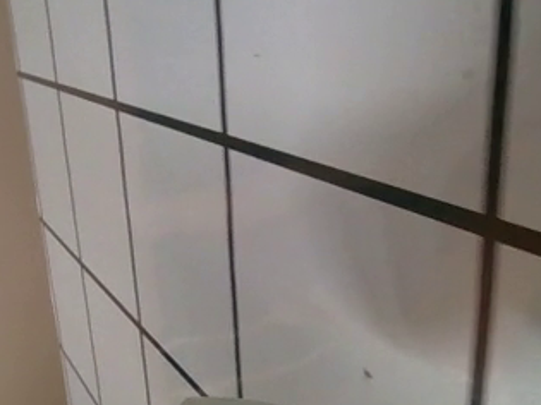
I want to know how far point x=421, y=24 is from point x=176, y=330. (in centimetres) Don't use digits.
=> Eighteen centimetres.
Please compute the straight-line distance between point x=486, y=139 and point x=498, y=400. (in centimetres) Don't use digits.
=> Five centimetres.
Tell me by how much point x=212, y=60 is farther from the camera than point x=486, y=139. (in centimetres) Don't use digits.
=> Eight centimetres.
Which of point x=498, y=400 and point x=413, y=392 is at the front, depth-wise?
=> Point x=498, y=400.
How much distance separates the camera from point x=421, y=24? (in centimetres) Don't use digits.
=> Twelve centimetres.
